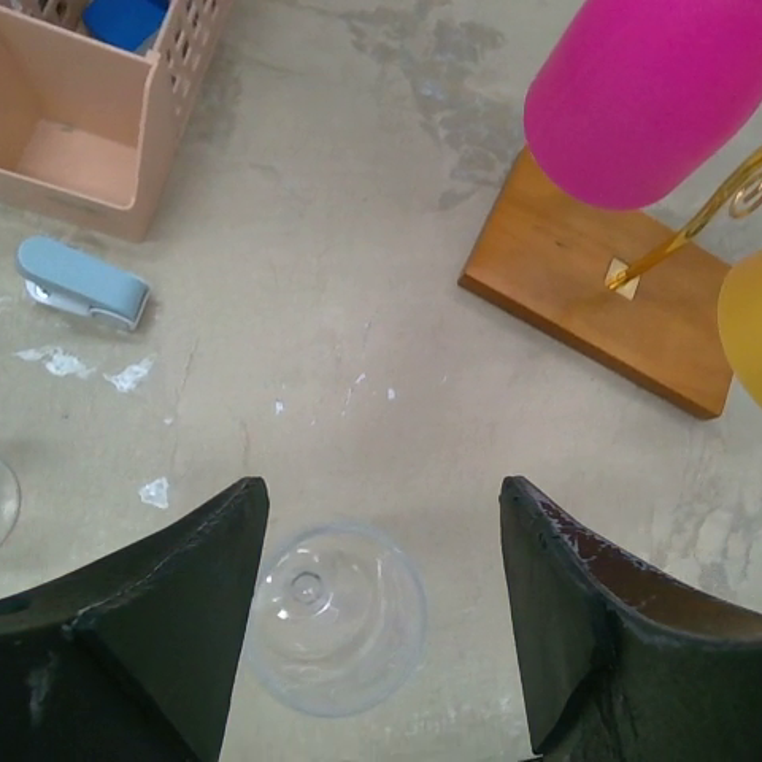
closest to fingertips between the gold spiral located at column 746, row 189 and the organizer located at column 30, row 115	gold spiral
